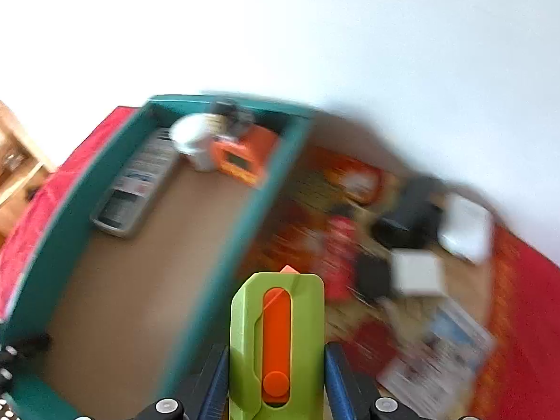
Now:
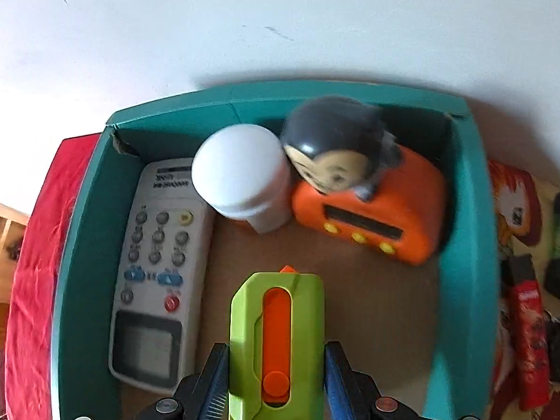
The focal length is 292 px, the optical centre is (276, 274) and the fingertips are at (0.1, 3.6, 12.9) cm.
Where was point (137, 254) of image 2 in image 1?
[134, 165]
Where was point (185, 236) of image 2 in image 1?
[164, 161]
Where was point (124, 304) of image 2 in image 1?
[116, 186]
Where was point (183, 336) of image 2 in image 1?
[142, 205]
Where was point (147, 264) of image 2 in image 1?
[137, 170]
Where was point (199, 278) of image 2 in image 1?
[162, 183]
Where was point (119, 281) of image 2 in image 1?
[117, 177]
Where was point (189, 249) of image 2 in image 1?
[163, 167]
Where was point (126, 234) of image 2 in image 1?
[131, 157]
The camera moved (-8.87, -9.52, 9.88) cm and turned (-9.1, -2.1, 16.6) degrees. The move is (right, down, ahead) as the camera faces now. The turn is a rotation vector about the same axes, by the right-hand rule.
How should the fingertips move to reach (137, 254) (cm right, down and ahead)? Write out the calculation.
In image 1: (134, 165)
Lens distortion: too large to triangulate
Estimated depth ≈ 14.8 cm
Right of the camera ≈ -7.7 cm
Down from the camera ≈ -1.1 cm
From the fingertips = (right, down, depth) − fingertips = (-7.7, -1.1, 14.8) − (0.1, 3.6, 12.9) = (-7.8, -4.7, 1.9) cm
Is that point where the fingertips would close? no
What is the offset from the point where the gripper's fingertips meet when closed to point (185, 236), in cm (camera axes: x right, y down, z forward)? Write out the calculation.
In image 1: (164, 161)
Lens distortion: too large to triangulate
Estimated depth ≈ 14.3 cm
Right of the camera ≈ -4.6 cm
Down from the camera ≈ -2.0 cm
From the fingertips = (right, down, depth) − fingertips = (-4.6, -2.0, 14.3) − (0.1, 3.6, 12.9) = (-4.7, -5.6, 1.4) cm
Is that point where the fingertips would close? no
